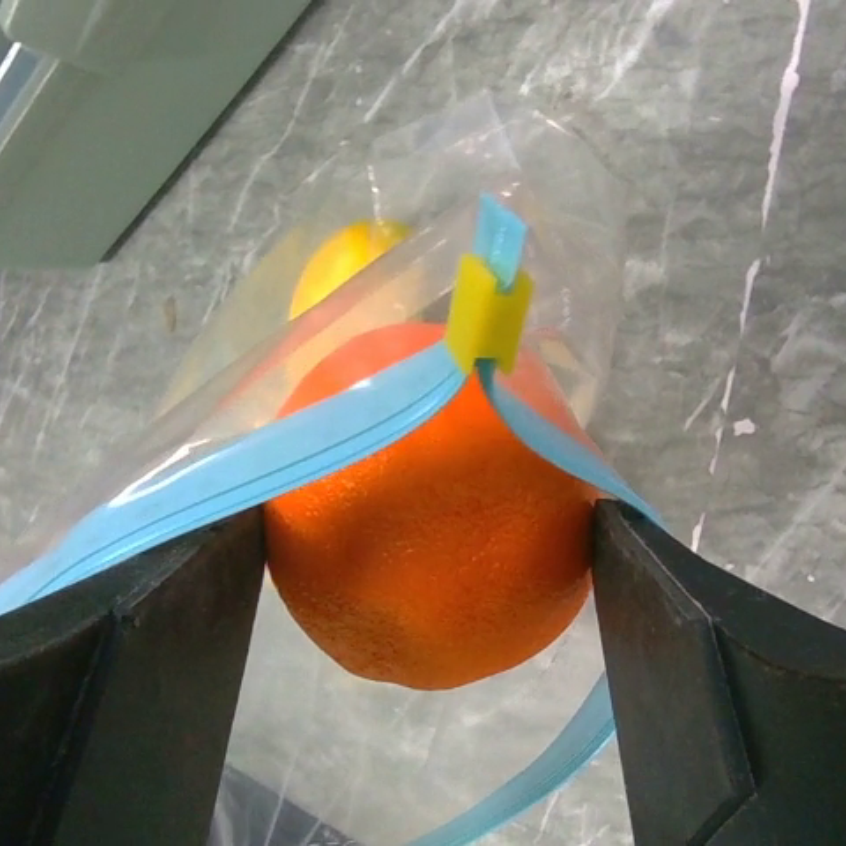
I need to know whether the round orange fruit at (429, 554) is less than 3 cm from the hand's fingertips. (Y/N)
Y
